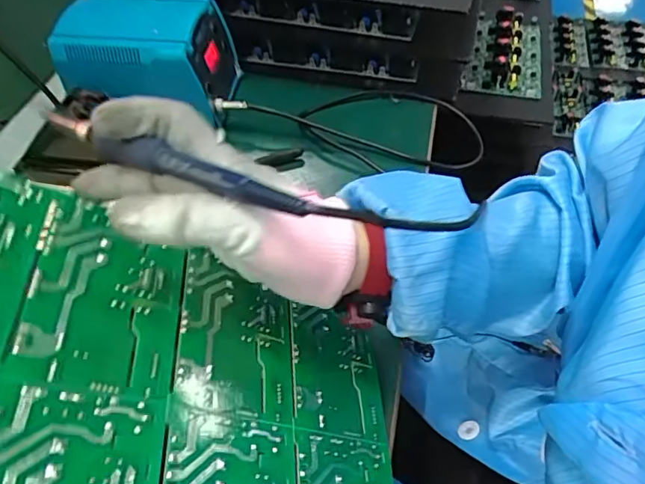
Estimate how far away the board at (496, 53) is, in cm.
105.1
